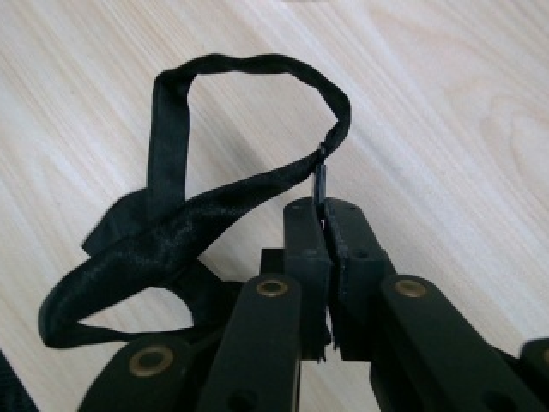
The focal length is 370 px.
How far is the surface at (x=0, y=139) from me, looking through this camera? Answer in centimetres. Roughly is fine. Don't use digits. nineteen centimetres
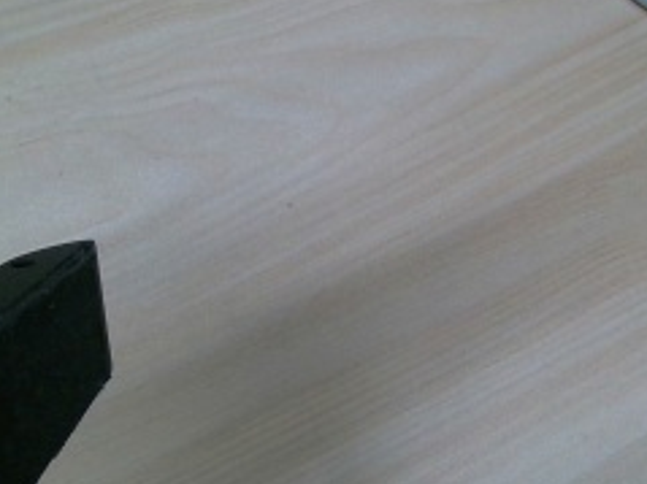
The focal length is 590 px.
How far is the surface at (x=177, y=14) from me, looking through this camera? Answer in centimetres. Roughly is fine. Don't use digits. nineteen centimetres
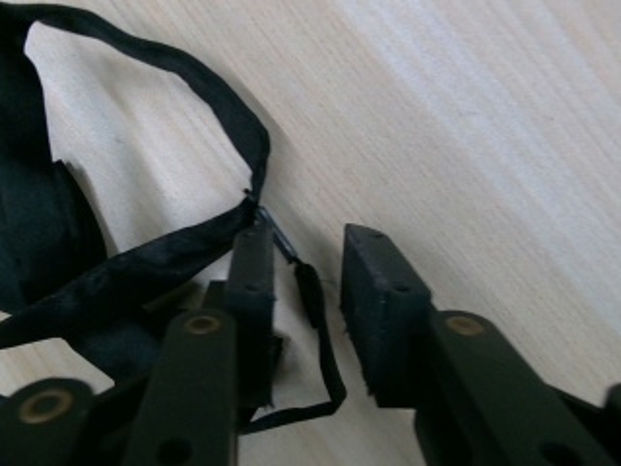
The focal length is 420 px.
How far is the surface at (x=321, y=288) from me, looking through this camera? Answer in centimetres. Roughly is fine. Don't use digits. twelve centimetres
